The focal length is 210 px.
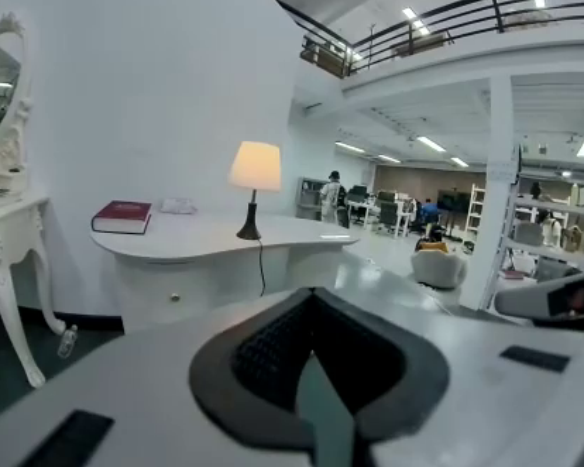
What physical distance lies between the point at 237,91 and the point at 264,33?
1.436ft

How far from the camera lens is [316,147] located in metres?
4.48

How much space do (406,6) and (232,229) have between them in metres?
5.48

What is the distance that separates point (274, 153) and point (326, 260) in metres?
0.59

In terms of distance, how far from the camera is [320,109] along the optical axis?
376.6 cm

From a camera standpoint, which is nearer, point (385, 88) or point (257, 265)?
point (257, 265)

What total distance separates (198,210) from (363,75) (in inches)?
125.70

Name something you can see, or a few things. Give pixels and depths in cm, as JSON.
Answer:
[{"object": "lamp", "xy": [256, 168], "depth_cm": 70.4}]

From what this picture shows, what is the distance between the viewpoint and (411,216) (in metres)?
5.68

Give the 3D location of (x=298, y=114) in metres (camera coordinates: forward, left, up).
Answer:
(4.028, -0.119, 2.490)

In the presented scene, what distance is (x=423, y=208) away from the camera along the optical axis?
567.1 centimetres

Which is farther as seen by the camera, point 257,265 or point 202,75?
point 257,265

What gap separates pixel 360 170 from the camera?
5.75m

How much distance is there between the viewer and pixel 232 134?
1.07 meters

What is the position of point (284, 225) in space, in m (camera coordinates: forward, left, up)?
(1.146, 0.042, 0.044)

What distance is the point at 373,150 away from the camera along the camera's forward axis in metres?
5.17

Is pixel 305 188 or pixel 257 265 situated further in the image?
pixel 305 188

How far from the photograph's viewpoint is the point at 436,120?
10.488ft
